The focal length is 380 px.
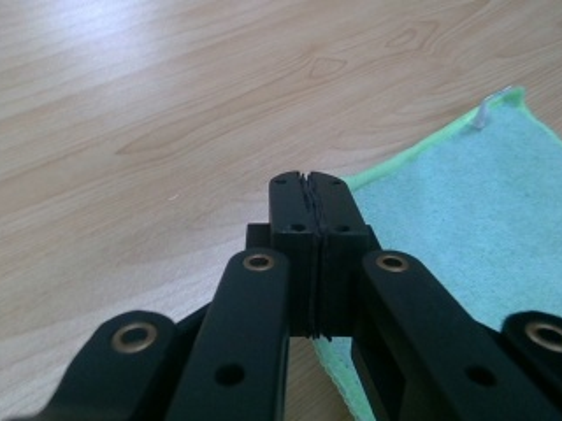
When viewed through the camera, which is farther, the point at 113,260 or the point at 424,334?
the point at 113,260

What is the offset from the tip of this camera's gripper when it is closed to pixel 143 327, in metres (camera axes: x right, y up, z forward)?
(-0.032, -0.017, -0.049)

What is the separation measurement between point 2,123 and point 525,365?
0.231m

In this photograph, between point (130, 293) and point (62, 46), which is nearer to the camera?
point (130, 293)

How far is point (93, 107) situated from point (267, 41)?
11.8cm

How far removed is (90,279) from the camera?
16.1 cm

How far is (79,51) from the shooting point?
0.722 feet

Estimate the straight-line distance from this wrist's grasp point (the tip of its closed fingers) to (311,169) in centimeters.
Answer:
9.9

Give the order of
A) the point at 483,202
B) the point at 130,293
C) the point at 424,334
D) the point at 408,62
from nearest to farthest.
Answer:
the point at 424,334 < the point at 130,293 < the point at 483,202 < the point at 408,62

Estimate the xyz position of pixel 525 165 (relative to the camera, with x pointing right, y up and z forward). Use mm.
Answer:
(152, 28, 236)

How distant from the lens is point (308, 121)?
0.223m

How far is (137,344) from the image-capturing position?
6.0 cm

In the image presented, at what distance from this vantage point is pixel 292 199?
109 mm

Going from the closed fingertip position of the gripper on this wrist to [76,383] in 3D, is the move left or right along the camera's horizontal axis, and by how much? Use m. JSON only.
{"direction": "left", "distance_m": 0.037}

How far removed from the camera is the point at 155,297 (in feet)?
0.533

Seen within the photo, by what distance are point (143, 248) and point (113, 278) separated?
0.018m

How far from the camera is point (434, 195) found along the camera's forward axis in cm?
21.3

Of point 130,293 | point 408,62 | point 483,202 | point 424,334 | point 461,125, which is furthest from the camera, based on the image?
point 408,62

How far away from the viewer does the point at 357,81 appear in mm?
247

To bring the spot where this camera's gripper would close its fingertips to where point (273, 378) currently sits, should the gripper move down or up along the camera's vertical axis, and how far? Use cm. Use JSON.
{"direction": "down", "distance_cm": 2.1}

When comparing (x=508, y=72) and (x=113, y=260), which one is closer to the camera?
(x=113, y=260)

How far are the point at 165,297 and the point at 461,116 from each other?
209 mm

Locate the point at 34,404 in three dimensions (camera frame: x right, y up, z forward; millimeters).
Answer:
(-90, -71, 137)

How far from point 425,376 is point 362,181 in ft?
0.532

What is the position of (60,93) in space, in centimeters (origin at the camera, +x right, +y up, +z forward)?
(-11.9, 6.3, 20.4)

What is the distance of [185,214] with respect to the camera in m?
0.182

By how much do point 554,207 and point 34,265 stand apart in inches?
10.78
